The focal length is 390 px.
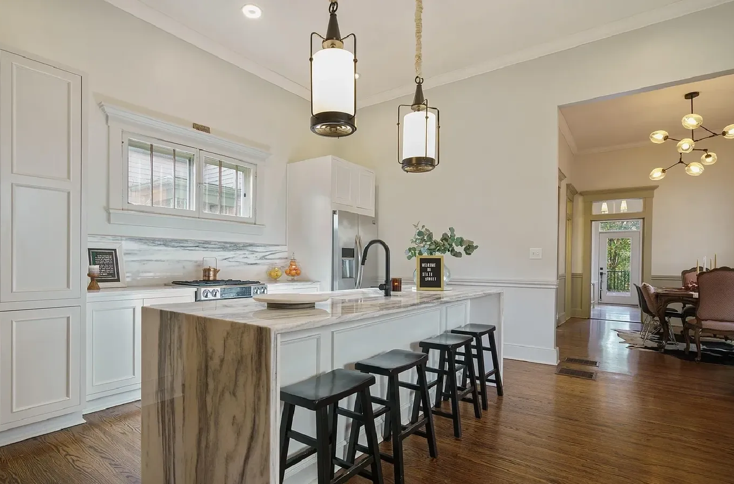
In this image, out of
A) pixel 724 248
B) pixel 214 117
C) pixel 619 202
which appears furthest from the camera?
pixel 619 202

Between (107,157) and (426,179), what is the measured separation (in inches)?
138

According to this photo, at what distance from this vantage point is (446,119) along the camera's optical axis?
16.5ft

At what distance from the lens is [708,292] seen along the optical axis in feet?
14.4

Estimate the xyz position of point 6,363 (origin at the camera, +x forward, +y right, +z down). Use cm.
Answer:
(231, -211, 71)

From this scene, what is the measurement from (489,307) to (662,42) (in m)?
3.03

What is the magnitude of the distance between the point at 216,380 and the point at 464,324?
237 cm

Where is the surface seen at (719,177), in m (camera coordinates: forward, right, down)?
(6.42, 5.74, -1.05)

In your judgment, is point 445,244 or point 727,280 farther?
point 727,280

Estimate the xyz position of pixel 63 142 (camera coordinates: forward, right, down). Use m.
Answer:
(2.60, -1.99, -0.66)

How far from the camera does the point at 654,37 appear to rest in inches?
149

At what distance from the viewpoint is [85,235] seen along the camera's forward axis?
2.69 m

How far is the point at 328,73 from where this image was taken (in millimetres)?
1839

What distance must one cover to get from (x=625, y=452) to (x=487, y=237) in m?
2.76

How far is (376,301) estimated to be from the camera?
220cm

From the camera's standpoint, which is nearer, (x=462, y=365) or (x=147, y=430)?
(x=147, y=430)

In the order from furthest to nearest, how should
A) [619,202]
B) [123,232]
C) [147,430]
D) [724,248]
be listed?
[619,202], [724,248], [123,232], [147,430]

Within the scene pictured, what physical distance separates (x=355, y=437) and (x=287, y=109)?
428 cm

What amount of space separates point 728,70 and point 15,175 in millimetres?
5560

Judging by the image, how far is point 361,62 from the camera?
471 cm

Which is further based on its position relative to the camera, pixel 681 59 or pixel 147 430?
pixel 681 59

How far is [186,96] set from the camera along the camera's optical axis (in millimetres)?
4000

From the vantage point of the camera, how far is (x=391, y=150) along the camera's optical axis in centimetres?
549
